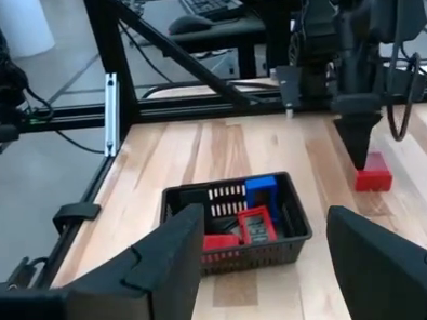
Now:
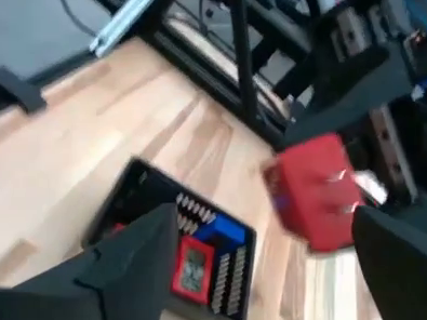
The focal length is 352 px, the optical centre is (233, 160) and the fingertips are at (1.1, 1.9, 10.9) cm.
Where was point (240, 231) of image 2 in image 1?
[268, 179]
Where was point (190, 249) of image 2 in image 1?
[247, 217]
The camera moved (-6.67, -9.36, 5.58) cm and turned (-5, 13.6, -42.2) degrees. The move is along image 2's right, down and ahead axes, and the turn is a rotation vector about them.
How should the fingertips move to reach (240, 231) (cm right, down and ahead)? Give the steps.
Same point in image 1: (268, 179)
Lens distortion: small
Without the rotation = (268, 179) rotated by (5, -13.6, 42.2) degrees = (180, 140)
Shift in y = 140 - 231 = -91 px
Pixels from centre = 140 - 160 = -20 px
Depth = (focal length × move down - pixels from centre × move ahead) / shift = (352 × (-9.36) - (-20) × 5.58) / (-91) = (-3294.72 - (-111.6)) / (-91) = -3183.12 / (-91) = 35.0 cm
Right of the camera = (x - centre x) × depth / focal length = (240 - 233) × 35.0 / 352 = 0.7 cm
Down from the camera = (y - centre y) × depth / focal length = (231 - 160) × 35.0 / 352 = 7.1 cm
Offset = (right, down, depth) - fingertips = (0.7, 7.1, 35.0) - (1.1, 1.9, 10.9) = (-0.4, 5.2, 24.1) cm
Is that point where the fingertips would close? no
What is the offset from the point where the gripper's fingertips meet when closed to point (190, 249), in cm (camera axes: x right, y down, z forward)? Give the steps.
Same point in image 1: (247, 217)
Lens distortion: small
Without the rotation = (247, 217) rotated by (5, -13.6, 42.2) degrees = (138, 154)
Shift in y = 154 - 249 = -95 px
Pixels from centre = 154 - 160 = -6 px
Depth = (focal length × move down - pixels from centre × move ahead) / shift = (352 × (-9.36) - (-6) × 5.58) / (-95) = (-3294.72 - (-33.48)) / (-95) = -3261.24 / (-95) = 34.3 cm
Right of the camera = (x - centre x) × depth / focal length = (190 - 233) × 34.3 / 352 = -4.2 cm
Down from the camera = (y - centre y) × depth / focal length = (249 - 160) × 34.3 / 352 = 8.7 cm
Offset = (right, down, depth) - fingertips = (-4.2, 8.7, 34.3) - (1.1, 1.9, 10.9) = (-5.3, 6.8, 23.4) cm
Is that point where the fingertips would close? no
